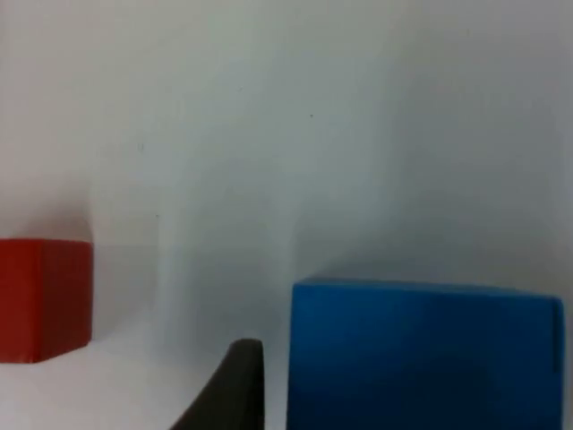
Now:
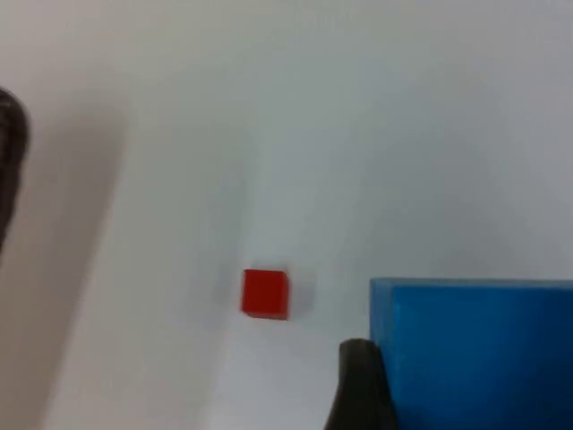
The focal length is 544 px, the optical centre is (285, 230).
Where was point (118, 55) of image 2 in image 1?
out of view
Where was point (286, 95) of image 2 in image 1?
out of view
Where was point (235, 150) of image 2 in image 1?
out of view
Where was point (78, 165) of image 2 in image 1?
out of view
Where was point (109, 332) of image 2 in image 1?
out of view
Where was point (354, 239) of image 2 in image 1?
[244, 127]
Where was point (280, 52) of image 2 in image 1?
out of view
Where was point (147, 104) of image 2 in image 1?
out of view
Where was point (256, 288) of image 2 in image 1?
out of view
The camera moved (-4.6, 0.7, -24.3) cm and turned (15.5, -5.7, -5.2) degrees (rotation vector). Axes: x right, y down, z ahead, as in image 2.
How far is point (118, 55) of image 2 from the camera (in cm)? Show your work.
Match in image 1: out of view, so can't triangulate
Depth ≈ 50.0 cm
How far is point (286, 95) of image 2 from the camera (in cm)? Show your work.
Match in image 1: out of view, so can't triangulate
Depth ≈ 45.9 cm
